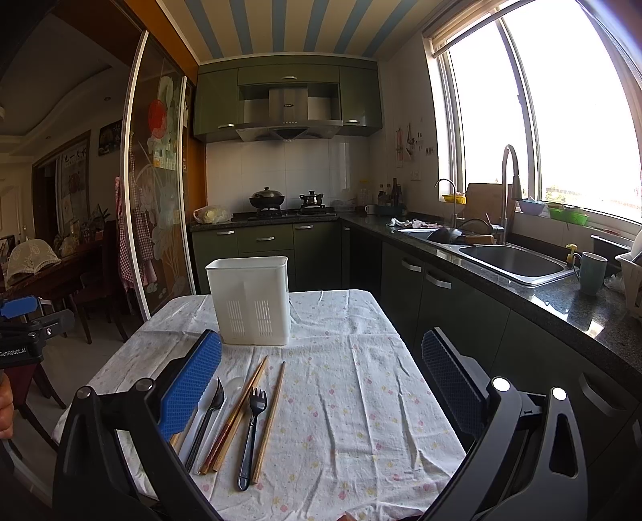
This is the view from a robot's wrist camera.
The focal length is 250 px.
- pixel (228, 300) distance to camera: 424 millimetres
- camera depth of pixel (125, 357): 369 millimetres
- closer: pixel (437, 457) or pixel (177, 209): Pixel (437, 457)
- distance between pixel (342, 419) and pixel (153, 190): 1648 millimetres
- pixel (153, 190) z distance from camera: 1293 millimetres
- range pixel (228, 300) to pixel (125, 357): 273 millimetres
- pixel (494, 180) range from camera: 1148 millimetres
